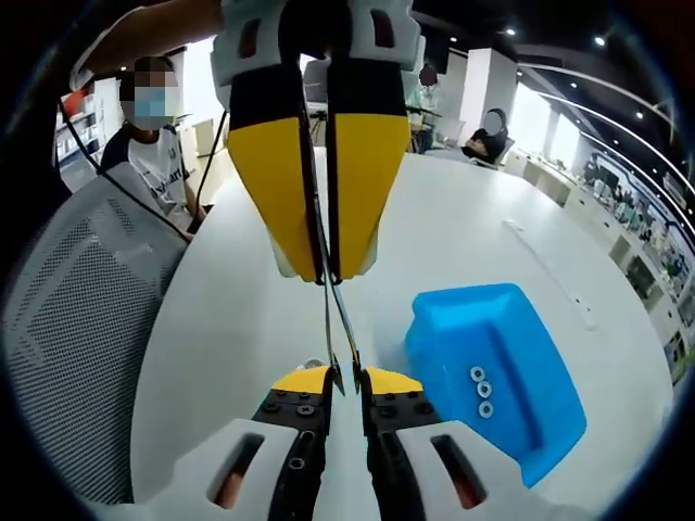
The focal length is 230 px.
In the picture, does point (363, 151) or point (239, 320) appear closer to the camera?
point (363, 151)

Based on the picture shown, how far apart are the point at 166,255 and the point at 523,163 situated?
3.37 metres

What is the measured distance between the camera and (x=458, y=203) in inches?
17.20

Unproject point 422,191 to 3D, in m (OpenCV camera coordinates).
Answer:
(0.156, -0.159, 0.457)

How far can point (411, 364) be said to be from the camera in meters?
0.18

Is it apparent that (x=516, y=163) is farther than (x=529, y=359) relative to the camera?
Yes

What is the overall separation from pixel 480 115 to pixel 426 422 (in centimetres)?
432.4

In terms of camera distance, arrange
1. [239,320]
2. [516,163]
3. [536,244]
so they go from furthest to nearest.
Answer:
[516,163]
[536,244]
[239,320]

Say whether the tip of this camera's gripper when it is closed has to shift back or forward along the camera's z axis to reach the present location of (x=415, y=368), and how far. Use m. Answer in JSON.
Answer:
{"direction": "forward", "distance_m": 0.041}

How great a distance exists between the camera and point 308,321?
0.20 m

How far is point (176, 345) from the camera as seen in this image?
15.8 cm

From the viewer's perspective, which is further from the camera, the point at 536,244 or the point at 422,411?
the point at 536,244

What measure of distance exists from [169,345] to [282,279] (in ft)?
0.46

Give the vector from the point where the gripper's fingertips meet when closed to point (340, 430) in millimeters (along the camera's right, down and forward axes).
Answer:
(-11, 54, 6)

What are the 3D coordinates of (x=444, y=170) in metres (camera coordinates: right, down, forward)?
(0.289, -0.290, 0.619)

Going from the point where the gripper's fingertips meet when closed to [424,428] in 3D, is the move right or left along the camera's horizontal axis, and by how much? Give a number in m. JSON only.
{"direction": "right", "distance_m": 0.019}

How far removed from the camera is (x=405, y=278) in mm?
253

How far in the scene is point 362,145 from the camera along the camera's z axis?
0.05 metres

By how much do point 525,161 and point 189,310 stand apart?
10.999 ft

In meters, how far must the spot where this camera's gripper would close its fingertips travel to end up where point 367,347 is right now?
0.06

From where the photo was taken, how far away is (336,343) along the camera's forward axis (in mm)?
186

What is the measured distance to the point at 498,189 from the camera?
0.58 m

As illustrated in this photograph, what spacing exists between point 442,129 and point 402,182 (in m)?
3.21

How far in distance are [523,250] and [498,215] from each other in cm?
12.4

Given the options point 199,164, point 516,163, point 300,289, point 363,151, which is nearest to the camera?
point 363,151

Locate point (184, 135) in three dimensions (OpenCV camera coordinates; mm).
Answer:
(-2366, -1861, 2226)

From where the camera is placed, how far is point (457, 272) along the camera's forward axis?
26.7cm
